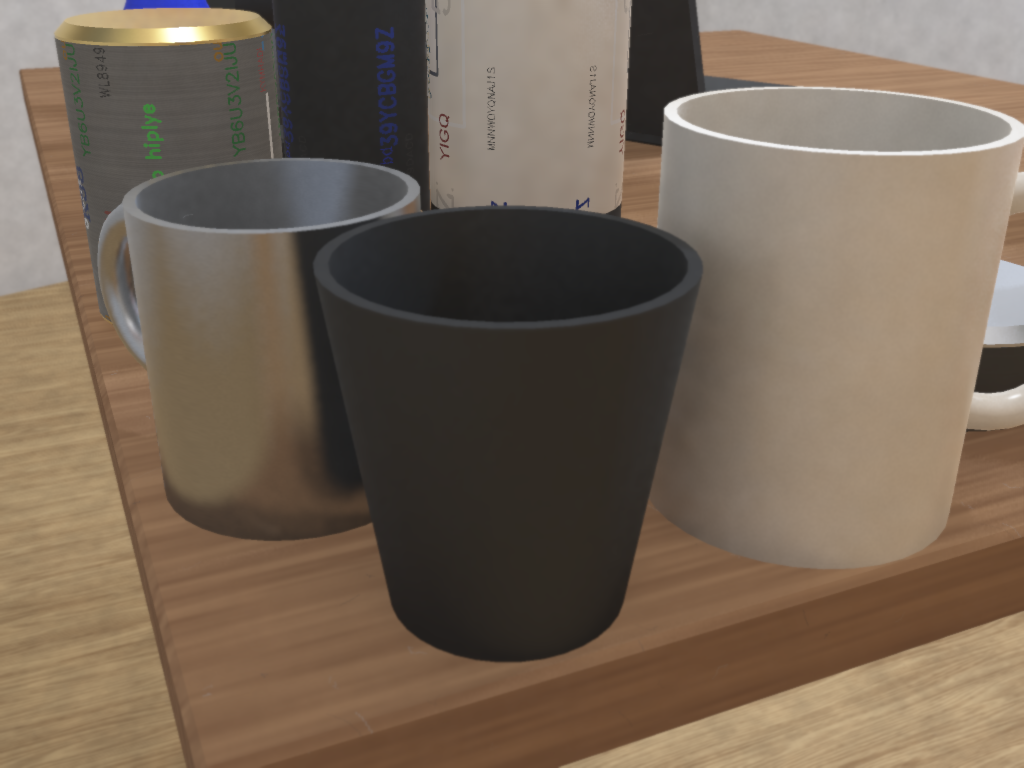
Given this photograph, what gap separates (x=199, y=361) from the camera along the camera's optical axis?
0.260 meters

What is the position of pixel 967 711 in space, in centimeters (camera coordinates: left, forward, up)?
(-66.4, 158.2, -47.7)

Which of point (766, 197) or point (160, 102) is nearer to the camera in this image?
point (766, 197)

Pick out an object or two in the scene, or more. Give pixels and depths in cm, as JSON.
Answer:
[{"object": "mug", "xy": [245, 336], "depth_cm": 25.5}]

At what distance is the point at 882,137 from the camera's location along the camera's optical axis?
0.975 feet

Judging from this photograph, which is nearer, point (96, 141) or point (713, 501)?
point (713, 501)

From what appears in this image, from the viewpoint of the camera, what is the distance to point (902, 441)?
0.256 m

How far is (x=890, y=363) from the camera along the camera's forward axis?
0.246 metres

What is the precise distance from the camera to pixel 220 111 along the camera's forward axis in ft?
1.213

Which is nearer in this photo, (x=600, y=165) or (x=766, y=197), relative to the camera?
(x=766, y=197)

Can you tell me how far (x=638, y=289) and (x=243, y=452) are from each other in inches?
4.12

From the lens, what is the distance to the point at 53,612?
1785 mm

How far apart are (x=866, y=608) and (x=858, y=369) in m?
0.065

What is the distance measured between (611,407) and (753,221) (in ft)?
0.208

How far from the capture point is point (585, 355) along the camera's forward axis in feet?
0.643

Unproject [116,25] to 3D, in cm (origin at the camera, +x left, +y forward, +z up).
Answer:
(13.2, 36.1, 11.9)

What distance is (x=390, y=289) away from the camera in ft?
0.827

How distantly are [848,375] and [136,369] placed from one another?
244mm
